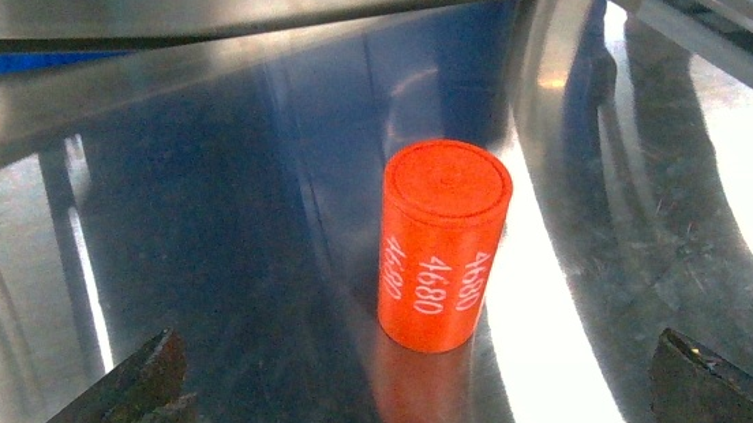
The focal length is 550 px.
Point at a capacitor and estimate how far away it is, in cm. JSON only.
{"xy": [444, 249], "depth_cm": 20.1}
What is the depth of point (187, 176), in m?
0.343
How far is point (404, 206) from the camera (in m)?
0.199
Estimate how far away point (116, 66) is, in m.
0.440
